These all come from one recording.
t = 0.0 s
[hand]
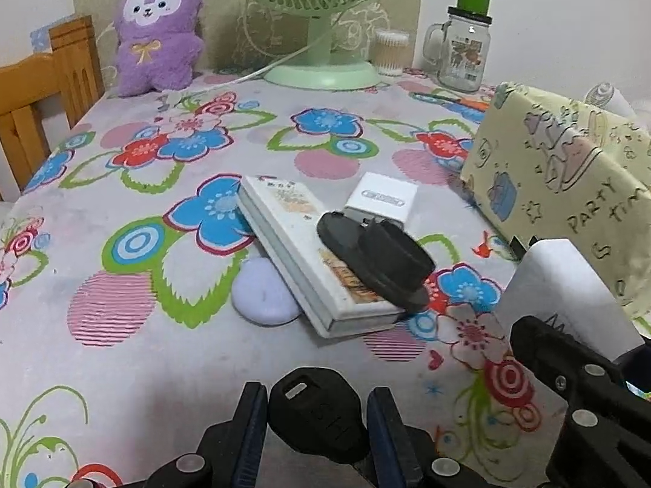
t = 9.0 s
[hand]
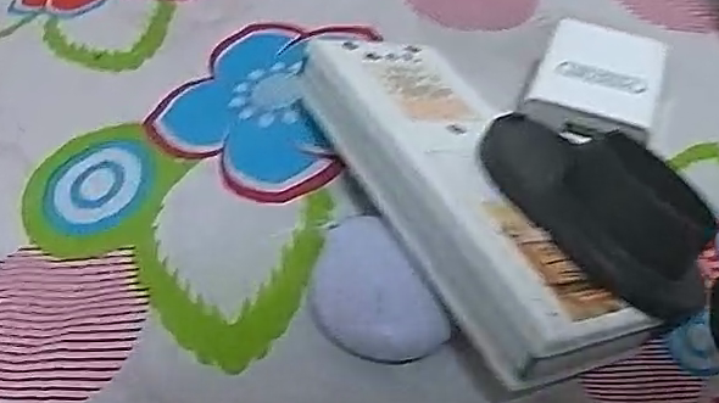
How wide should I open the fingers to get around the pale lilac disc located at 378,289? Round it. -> roughly 0.03m
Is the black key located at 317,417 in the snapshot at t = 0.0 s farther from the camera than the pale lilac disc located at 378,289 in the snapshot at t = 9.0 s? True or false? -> false
